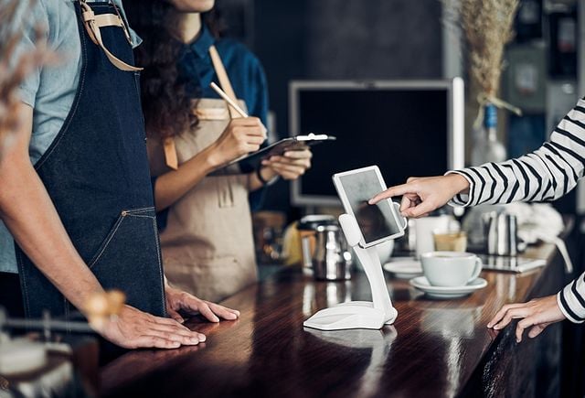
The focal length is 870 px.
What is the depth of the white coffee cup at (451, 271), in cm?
212.5
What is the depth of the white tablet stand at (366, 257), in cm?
181.5
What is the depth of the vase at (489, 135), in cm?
324.4
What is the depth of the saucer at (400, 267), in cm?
243.9
